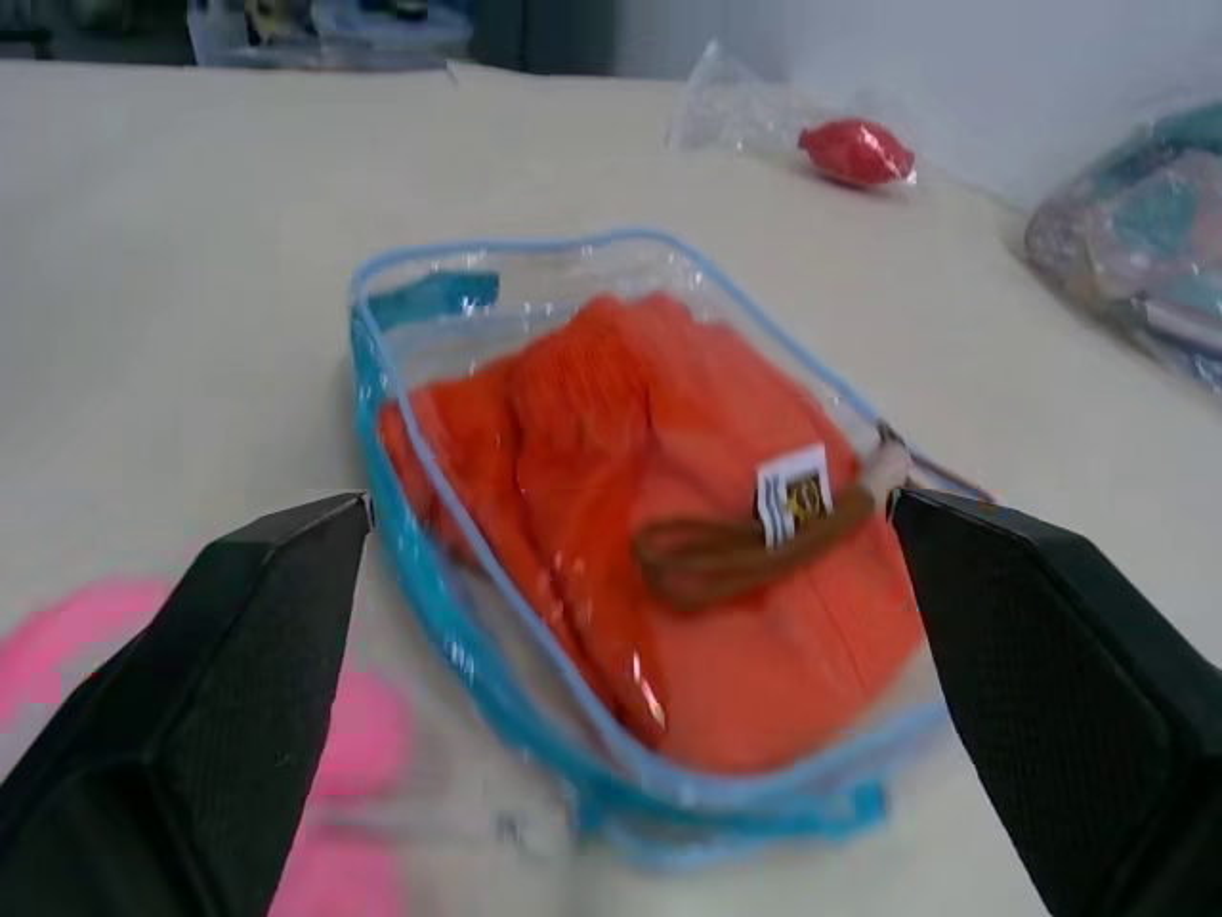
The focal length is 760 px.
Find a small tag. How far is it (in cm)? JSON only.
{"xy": [791, 486], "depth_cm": 22.3}
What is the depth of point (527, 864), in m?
0.18
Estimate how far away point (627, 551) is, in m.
0.21
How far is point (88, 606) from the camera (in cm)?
15.6
